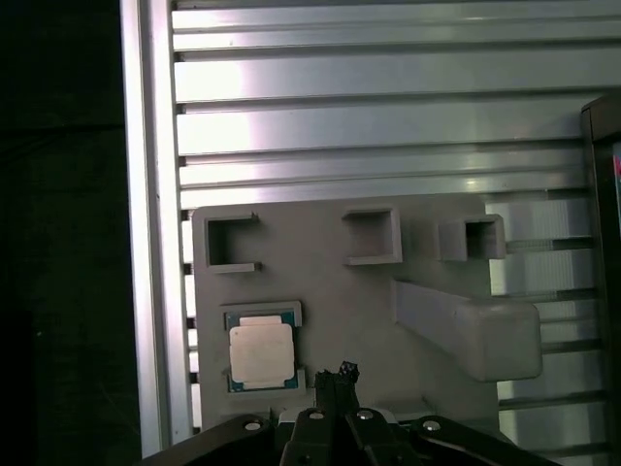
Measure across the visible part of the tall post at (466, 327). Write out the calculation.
Actual size ≈ 2.8 cm
Edge pixels: (460, 367), (471, 298)
Size in the image = √((471 - 460)² + (367 - 298)²) = 70 px
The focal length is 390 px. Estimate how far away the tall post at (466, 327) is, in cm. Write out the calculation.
Depth = focal length × actual size / size in the image = 390 × 2.8 / 70 = 15.6 cm
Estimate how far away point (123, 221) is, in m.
1.10
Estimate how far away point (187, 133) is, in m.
0.29
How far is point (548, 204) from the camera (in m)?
0.30
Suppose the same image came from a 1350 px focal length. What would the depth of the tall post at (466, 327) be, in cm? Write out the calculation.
Depth = focal length × actual size / size in the image = 1350 × 2.8 / 70 = 54.0 cm
